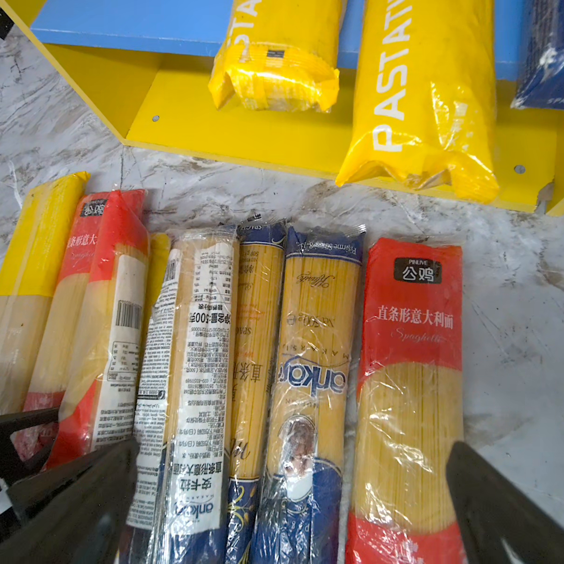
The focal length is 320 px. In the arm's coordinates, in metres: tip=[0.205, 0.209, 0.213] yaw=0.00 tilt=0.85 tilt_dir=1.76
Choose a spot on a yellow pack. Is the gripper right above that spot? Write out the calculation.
Yellow pack: at (426, 83)
Spot straight below the gripper: (332, 427)
Error right in the image ≈ 0.064 m
Error up in the image ≈ 0.153 m
Image right, in the arm's axes = (cos(yaw), sin(yaw)) = (cos(0.00), sin(0.00)) = (1.000, 0.000)
Image up, in the arm's axes = (-sin(yaw), cos(yaw)) = (0.000, 1.000)
Move = error right × image right + error up × image up = 0.064 × (1.000, 0.000) + 0.153 × (0.000, 1.000) = (0.064, 0.153) m
Goal = tip + move = (0.205, 0.209) + (0.064, 0.153) = (0.269, 0.362) m
Length of the move = √(0.064² + 0.153²) = 0.166 m
Lined up (within 0.02 m)? 0.166 ≥ 0.02, so no
